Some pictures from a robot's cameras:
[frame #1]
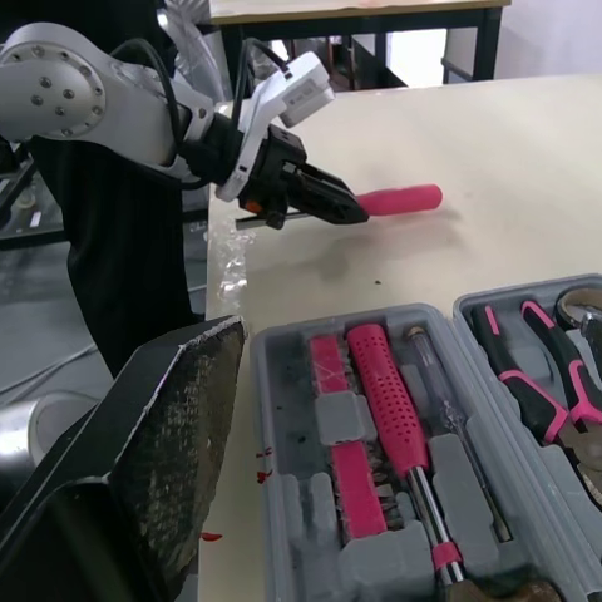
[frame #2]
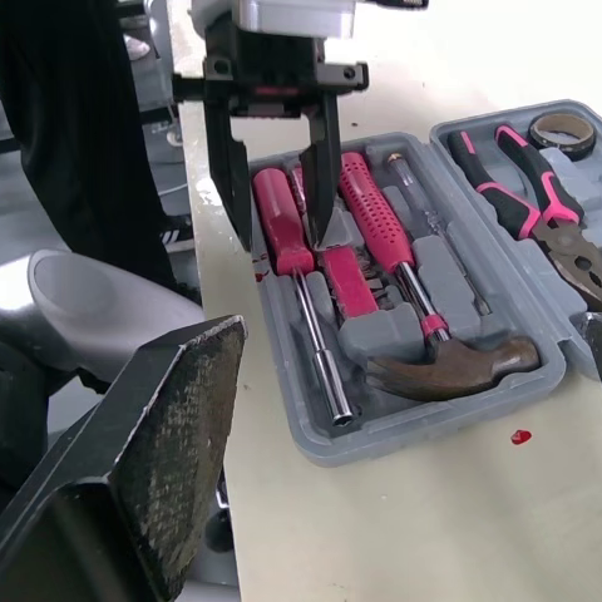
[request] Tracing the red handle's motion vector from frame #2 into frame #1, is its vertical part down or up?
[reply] down
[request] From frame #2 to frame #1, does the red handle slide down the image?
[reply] yes
